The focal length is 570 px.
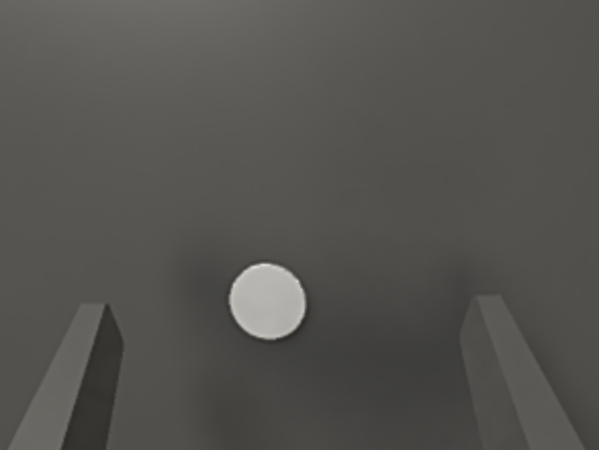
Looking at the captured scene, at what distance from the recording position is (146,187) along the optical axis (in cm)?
15.7

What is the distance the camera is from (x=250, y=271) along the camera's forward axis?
154 mm

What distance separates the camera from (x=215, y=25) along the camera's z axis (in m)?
0.147

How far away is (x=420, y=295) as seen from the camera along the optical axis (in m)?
0.150

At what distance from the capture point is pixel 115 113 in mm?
155

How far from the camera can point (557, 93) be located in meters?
0.138

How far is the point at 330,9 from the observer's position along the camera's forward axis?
14.2 centimetres

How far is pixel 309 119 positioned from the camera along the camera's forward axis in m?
0.147
